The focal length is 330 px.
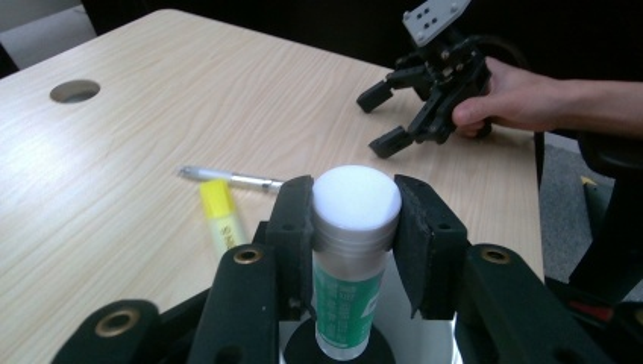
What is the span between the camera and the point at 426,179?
337 mm

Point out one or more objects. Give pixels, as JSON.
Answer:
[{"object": "glue stick", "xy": [346, 296]}]

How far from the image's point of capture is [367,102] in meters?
0.391

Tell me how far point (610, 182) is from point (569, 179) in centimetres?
15.5

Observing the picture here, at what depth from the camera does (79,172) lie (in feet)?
0.989

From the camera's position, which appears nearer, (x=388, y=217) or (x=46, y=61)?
(x=388, y=217)

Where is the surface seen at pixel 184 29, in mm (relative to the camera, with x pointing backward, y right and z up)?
(-507, -213, 237)

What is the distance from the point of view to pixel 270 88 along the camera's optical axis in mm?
421

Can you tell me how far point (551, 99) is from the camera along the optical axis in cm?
30.9

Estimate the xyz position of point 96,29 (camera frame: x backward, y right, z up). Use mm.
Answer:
(-1353, -935, 634)

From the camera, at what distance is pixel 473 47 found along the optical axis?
11.90 inches

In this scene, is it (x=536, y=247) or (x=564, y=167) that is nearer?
(x=536, y=247)

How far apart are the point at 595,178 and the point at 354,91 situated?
1413 millimetres

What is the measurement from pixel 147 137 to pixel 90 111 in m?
0.082

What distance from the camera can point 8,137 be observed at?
1.060ft

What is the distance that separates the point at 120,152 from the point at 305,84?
23.3cm

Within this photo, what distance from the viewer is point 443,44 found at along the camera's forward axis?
288 mm

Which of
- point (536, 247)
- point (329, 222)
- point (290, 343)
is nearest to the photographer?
point (329, 222)
